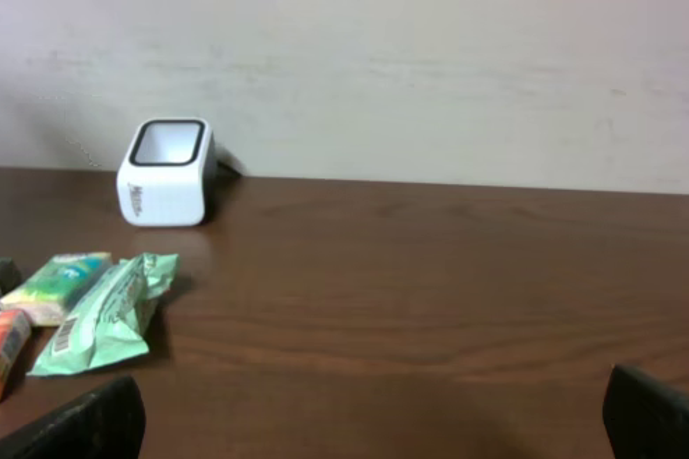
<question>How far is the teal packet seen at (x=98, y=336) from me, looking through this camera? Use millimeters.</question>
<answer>298 mm</answer>
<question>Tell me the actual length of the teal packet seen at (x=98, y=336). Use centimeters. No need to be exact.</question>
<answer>11 cm</answer>
